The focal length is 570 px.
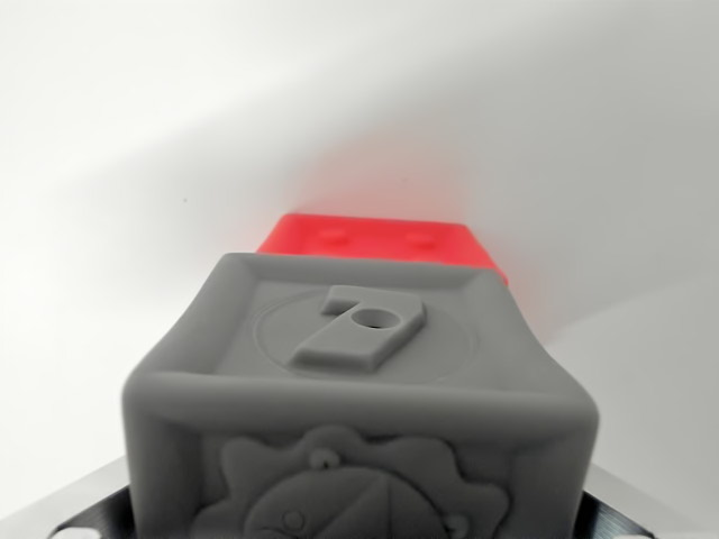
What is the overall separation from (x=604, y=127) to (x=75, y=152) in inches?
5.72

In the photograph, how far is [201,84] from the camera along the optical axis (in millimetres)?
153

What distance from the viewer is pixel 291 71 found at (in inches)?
5.98

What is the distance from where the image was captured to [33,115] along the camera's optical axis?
0.156 meters

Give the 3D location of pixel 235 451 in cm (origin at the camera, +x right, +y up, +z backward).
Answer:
(-1.6, -2.2, -6.9)

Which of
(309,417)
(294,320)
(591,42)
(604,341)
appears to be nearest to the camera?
(309,417)

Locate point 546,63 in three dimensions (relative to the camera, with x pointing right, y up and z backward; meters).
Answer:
(0.047, 0.055, -0.151)

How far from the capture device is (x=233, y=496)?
7.1 cm

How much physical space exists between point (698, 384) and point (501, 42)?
120 mm

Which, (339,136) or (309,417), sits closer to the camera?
(309,417)

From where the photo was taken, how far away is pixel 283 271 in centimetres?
10.1

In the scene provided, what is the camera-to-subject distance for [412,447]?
0.225 feet

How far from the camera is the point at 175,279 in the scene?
6.66 inches

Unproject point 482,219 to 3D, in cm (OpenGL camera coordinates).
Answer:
(3.3, 1.5, -16.3)

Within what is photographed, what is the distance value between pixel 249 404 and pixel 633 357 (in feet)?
0.474

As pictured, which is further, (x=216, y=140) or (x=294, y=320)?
(x=216, y=140)

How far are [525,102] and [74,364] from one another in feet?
0.506

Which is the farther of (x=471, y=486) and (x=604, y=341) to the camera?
(x=604, y=341)

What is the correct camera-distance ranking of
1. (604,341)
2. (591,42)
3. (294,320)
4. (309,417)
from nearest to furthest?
(309,417) → (294,320) → (591,42) → (604,341)

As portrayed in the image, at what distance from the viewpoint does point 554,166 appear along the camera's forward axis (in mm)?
159

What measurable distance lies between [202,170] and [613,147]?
0.114 meters

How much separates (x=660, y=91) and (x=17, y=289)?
0.190 metres

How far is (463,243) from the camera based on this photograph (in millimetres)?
155
